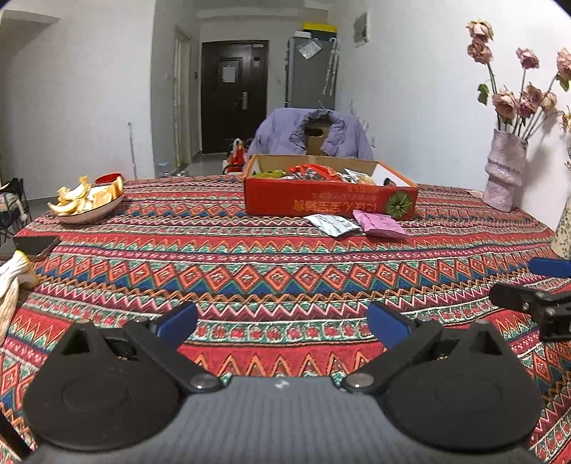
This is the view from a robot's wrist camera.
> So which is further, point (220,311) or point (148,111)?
point (148,111)
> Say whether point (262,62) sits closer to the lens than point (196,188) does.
no
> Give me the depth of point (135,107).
2.17 m
